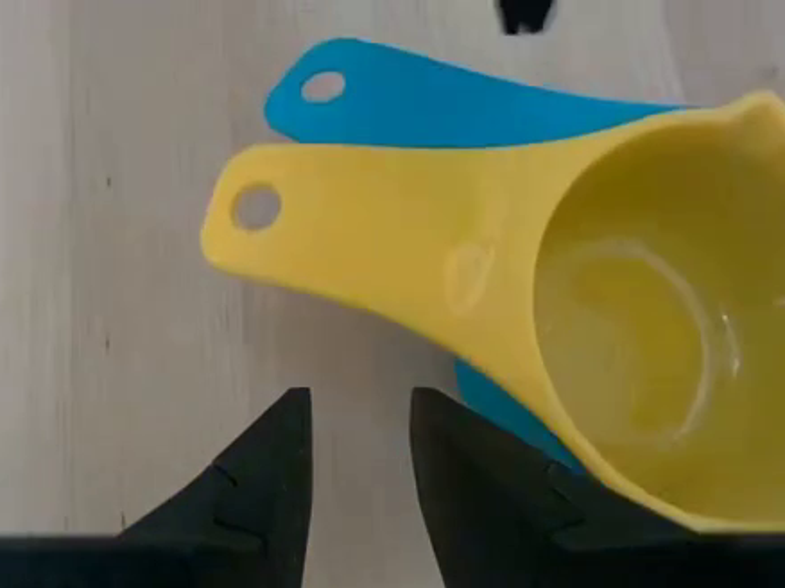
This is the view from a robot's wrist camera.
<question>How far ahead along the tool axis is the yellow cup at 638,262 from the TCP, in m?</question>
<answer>About 0.046 m along the axis.</answer>
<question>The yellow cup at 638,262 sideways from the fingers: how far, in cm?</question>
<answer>From here, 7.2 cm right.</answer>
